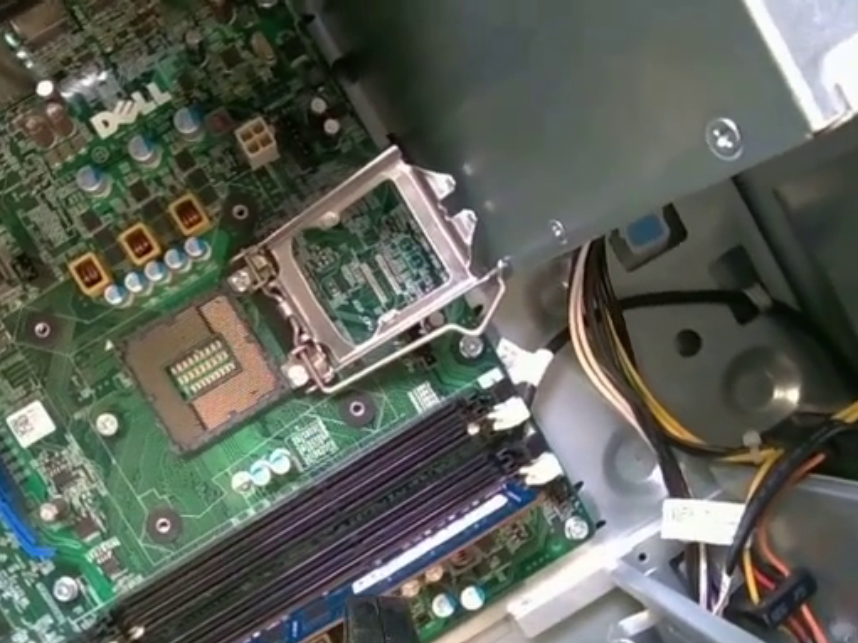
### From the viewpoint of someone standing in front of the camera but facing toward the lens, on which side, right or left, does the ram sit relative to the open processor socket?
Left.

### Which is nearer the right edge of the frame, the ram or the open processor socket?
The ram.

